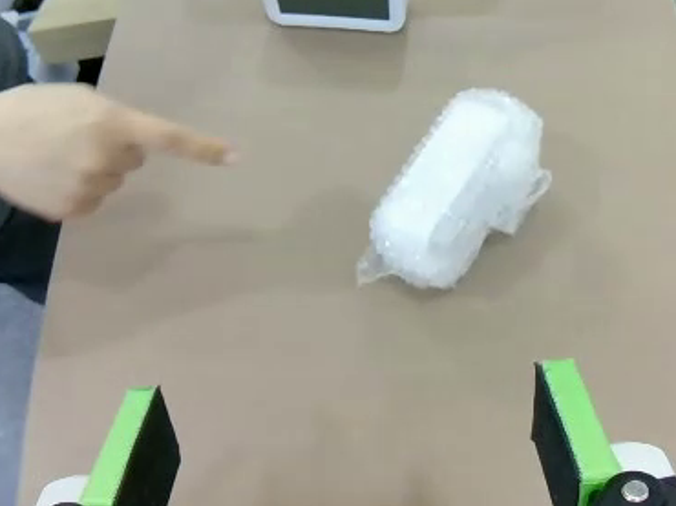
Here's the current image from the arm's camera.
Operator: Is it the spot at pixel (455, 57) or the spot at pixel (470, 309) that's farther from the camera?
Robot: spot at pixel (455, 57)
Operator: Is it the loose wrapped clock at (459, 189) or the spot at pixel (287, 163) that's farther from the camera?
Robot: spot at pixel (287, 163)
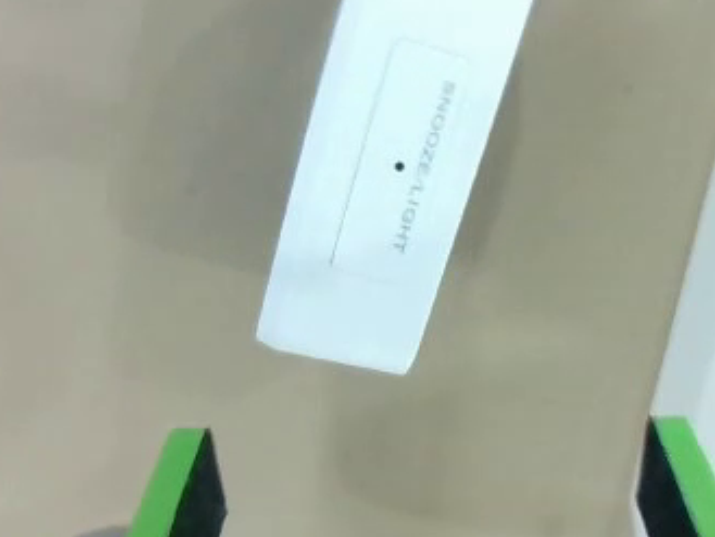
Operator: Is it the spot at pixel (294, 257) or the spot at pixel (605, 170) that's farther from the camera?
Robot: spot at pixel (605, 170)
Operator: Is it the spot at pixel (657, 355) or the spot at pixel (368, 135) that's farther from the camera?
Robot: spot at pixel (657, 355)
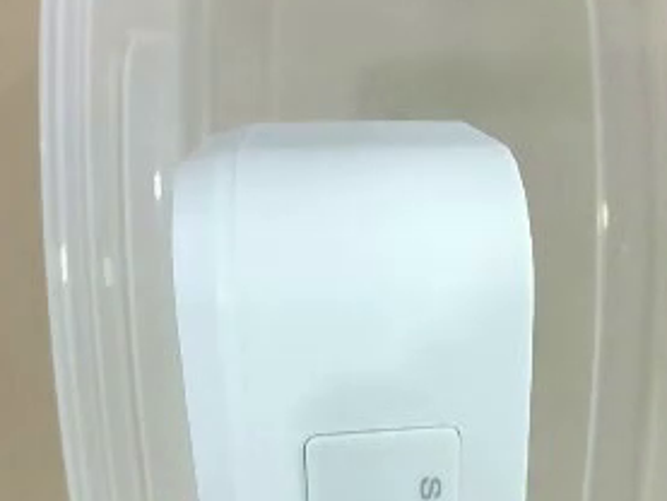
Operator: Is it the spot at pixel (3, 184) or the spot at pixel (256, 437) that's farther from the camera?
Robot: spot at pixel (3, 184)
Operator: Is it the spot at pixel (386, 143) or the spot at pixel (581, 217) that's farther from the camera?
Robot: spot at pixel (581, 217)
